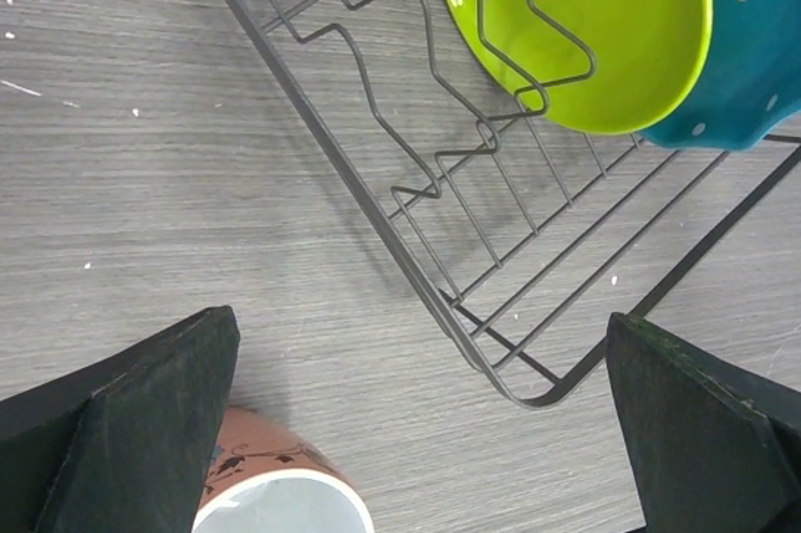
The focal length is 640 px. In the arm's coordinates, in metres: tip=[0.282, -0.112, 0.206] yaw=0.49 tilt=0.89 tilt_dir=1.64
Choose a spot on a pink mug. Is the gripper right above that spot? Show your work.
Pink mug: pixel (270, 520)
Where the gripper would land: (250, 249)
Error right in the image ≈ -0.002 m
Error up in the image ≈ -0.123 m
Image right, in the arm's axes = (cos(yaw), sin(yaw)) = (cos(0.49), sin(0.49)) = (0.882, 0.471)
Image up, in the arm's axes = (-sin(yaw), cos(yaw)) = (-0.471, 0.882)
Move = error right × image right + error up × image up = -0.002 × (0.882, 0.471) + (-0.123) × (-0.471, 0.882) = (0.056, -0.109) m
New position = tip + move = (0.282, -0.112) + (0.056, -0.109) = (0.338, -0.221) m
Distance to move = √(0.056² + (-0.109)²) = 0.123 m
Lined up (within 0.02 m)? 0.123 ≥ 0.02, so no
